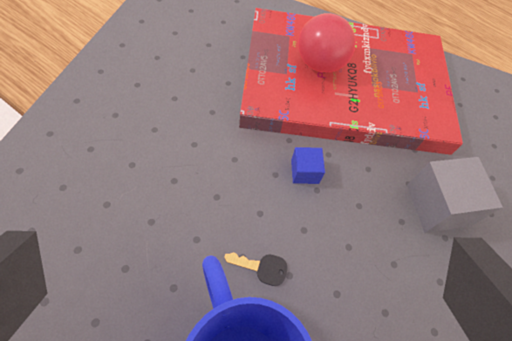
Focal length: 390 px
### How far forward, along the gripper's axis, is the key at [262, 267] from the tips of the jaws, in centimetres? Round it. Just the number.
18

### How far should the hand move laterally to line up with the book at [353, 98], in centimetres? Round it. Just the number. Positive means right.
9

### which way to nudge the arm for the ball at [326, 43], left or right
right

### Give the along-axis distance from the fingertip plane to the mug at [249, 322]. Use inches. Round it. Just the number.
5

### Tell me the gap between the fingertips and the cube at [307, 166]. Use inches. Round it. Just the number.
10

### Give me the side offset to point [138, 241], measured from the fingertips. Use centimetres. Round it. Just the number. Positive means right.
-10

